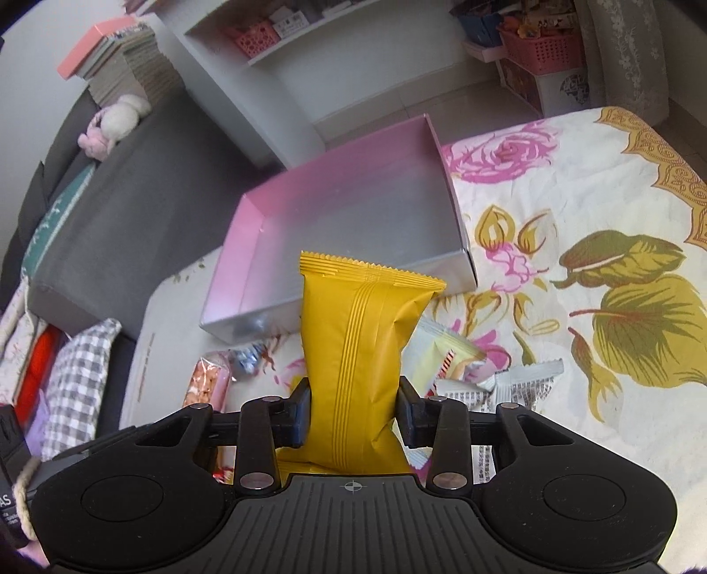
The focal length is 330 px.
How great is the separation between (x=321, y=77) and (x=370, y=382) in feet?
3.747

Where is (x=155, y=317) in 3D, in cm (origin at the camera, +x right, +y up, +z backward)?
(-31.3, -1.9, -45.3)

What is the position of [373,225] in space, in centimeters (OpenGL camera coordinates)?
(1.8, 7.8, -31.4)

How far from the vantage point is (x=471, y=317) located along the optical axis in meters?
0.224

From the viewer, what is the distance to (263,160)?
3.673 ft

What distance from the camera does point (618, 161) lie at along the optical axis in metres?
0.214

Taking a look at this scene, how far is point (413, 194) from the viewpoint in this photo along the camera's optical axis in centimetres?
30.9

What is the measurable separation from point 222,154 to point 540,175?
0.984 meters

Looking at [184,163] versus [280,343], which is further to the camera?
[184,163]

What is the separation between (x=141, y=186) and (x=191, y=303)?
0.430 m

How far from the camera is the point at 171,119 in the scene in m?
0.729

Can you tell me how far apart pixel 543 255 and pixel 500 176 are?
0.100 m

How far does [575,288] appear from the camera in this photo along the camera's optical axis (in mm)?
193

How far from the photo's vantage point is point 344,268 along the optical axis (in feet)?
0.449

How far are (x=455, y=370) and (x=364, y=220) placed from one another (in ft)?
0.623

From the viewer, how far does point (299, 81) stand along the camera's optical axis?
0.924 m

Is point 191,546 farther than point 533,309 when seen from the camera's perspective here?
No

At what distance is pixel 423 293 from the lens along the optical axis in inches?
5.09

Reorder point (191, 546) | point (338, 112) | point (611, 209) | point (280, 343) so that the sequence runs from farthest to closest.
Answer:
1. point (338, 112)
2. point (280, 343)
3. point (611, 209)
4. point (191, 546)

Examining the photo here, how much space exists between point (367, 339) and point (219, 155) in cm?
103.4

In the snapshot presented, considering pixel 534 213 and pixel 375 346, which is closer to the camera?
pixel 375 346

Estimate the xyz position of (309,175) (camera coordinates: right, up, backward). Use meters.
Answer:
(-0.054, 0.156, -0.370)

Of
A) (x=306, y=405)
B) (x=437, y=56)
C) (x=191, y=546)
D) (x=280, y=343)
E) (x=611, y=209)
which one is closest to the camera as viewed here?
(x=191, y=546)
